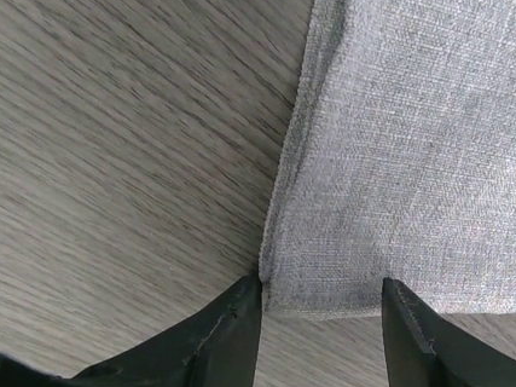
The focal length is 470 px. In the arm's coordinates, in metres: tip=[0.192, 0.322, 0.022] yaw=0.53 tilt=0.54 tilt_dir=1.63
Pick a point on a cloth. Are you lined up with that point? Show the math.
Cloth: pixel (499, 144)
Where the gripper would land: (315, 283)
Error right in the image ≈ 0.059 m
Error up in the image ≈ 0.043 m
Image right, in the arm's axes = (cos(yaw), sin(yaw)) = (cos(0.53), sin(0.53)) = (0.863, 0.506)
Image up, in the arm's axes = (-sin(yaw), cos(yaw)) = (-0.506, 0.863)
Move = error right · image right + error up · image up = 0.059 · (0.863, 0.506) + 0.043 · (-0.506, 0.863) = (0.029, 0.067) m
New position = tip + move = (0.192, 0.322) + (0.029, 0.067) = (0.221, 0.389) m
Length of the move = √(0.029² + 0.067²) = 0.073 m
Lined up (within 0.02 m)? 0.073 ≥ 0.02, so no
